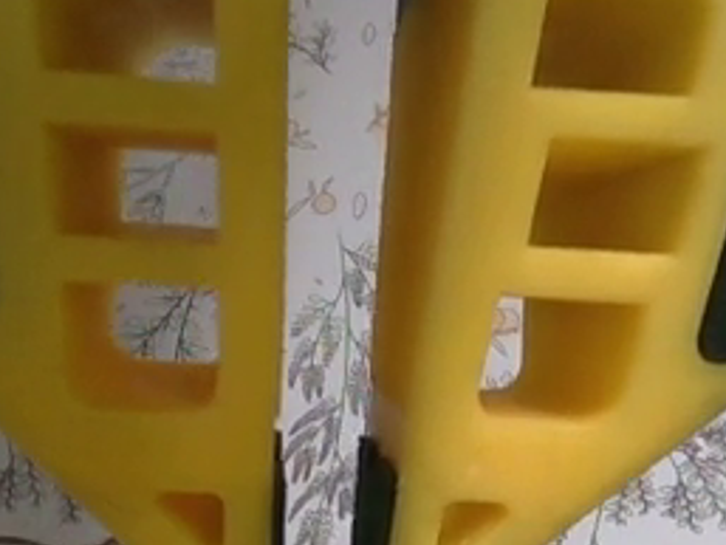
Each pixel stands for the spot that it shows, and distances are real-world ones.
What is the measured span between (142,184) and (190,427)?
327 millimetres

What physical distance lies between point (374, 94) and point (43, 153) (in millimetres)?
338

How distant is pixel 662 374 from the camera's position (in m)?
0.08

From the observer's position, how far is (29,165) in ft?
0.23

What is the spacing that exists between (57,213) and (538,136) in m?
0.03

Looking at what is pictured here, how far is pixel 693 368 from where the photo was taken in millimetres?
80

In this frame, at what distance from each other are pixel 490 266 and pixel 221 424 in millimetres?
22

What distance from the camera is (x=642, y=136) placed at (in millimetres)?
73

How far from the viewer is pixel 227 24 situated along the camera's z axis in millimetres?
69

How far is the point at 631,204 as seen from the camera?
0.08 meters

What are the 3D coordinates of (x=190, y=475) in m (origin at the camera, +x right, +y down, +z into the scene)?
(-0.013, 0.015, 0.079)

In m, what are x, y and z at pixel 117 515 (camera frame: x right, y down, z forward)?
(-0.018, 0.018, 0.080)

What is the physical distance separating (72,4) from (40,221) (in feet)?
0.05

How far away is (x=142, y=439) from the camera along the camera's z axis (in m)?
0.08

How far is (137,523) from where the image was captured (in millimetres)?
81

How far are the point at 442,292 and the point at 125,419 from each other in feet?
0.08

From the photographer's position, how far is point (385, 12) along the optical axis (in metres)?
0.43

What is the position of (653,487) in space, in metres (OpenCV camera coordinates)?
(0.082, 0.061, 0.307)
